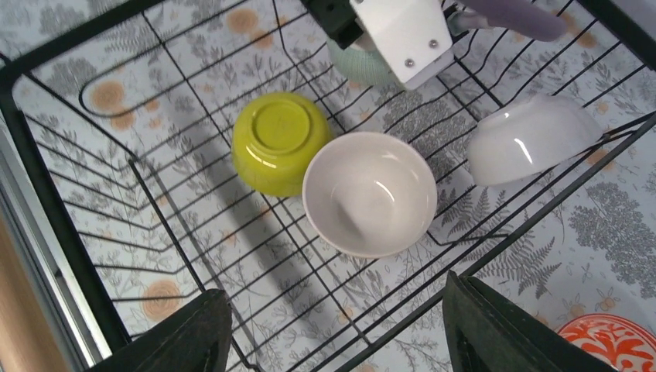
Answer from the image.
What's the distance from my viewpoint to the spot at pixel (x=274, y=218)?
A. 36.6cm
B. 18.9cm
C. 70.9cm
A.

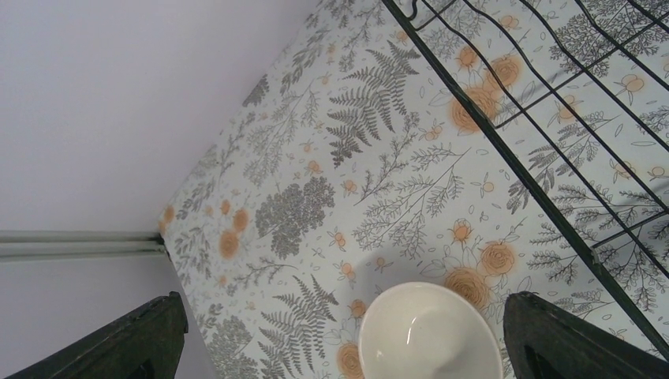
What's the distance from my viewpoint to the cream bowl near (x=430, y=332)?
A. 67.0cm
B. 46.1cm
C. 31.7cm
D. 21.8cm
C.

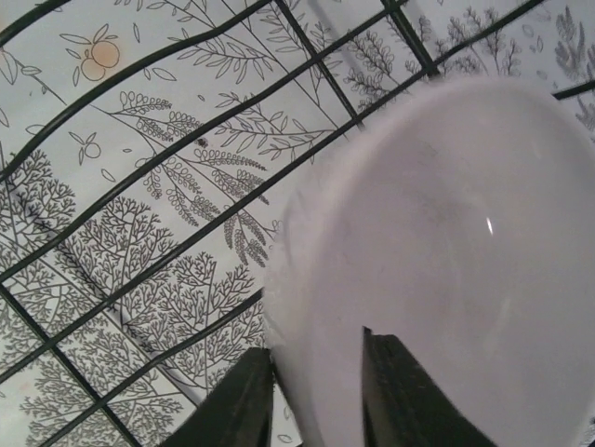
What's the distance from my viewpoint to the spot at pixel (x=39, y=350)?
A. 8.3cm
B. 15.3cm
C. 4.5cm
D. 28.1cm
B.

